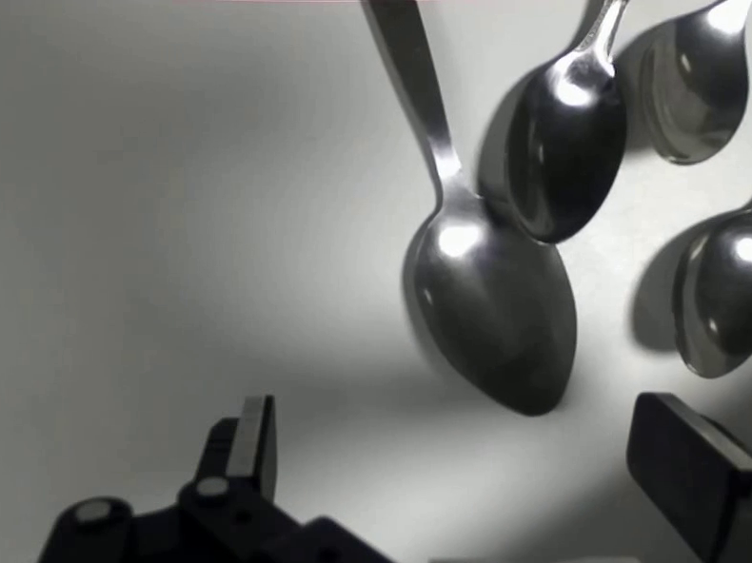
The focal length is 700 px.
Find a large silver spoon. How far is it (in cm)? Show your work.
Pixel: (693, 63)
Edge pixels: (640, 79), (748, 83)
Apparent size = √((748 - 640)² + (83 - 79)²) = 108 px
True size ≈ 2.5 cm
Depth = focal length × true size / apparent size = 700 × 2.5 / 108 = 16.2 cm
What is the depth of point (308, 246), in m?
0.186
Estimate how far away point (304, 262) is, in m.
0.187
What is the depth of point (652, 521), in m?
0.204
